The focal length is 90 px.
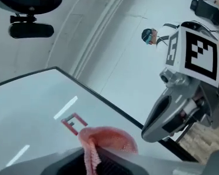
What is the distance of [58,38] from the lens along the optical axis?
184.3 centimetres

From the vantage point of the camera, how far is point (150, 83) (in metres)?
1.90

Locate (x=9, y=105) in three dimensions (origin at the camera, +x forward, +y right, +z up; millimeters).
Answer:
(144, -272, -39)

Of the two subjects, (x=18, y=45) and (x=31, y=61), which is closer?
(x=18, y=45)

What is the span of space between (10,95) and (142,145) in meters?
0.42

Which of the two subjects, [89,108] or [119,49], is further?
[119,49]

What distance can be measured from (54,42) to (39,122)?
2355 millimetres

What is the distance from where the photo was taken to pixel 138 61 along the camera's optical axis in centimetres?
198.7

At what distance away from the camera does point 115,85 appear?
84.08 inches

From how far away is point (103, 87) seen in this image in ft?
7.28

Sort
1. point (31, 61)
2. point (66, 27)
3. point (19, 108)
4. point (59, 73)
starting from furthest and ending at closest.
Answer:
1. point (66, 27)
2. point (31, 61)
3. point (59, 73)
4. point (19, 108)

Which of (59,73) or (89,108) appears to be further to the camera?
(59,73)

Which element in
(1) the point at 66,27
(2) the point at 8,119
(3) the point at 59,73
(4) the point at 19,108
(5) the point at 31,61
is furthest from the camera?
(1) the point at 66,27

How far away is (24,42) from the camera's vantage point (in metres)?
1.26

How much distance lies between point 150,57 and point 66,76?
1979 mm

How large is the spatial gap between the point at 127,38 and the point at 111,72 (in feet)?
2.93

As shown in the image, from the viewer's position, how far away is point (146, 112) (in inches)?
75.57

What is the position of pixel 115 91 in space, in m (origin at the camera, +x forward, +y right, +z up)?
(2.129, 0.134, -0.096)

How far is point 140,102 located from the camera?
6.446 feet

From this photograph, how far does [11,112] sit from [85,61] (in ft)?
6.69

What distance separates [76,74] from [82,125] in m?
1.98

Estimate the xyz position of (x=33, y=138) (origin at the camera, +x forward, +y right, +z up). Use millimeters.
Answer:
(121, -152, -103)

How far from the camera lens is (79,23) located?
1926 mm
